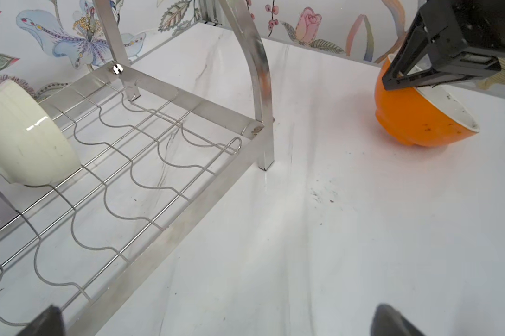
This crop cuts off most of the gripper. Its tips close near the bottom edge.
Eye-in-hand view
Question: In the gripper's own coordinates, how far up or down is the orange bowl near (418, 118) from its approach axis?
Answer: 0.031 meters down

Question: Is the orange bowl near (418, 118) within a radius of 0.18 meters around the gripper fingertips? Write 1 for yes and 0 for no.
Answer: 0

